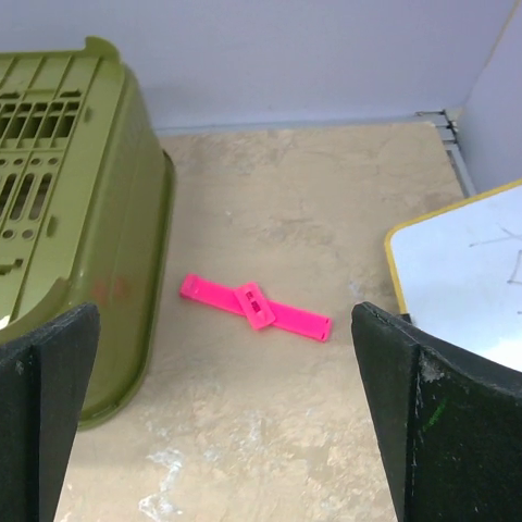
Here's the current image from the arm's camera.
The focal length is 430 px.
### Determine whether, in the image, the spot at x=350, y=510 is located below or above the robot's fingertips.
Below

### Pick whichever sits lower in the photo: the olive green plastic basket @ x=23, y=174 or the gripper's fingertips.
The gripper's fingertips

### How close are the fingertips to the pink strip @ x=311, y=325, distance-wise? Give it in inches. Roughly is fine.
11 in

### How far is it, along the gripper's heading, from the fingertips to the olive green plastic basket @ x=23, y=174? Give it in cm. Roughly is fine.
21 cm

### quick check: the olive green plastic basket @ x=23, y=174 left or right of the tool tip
Left

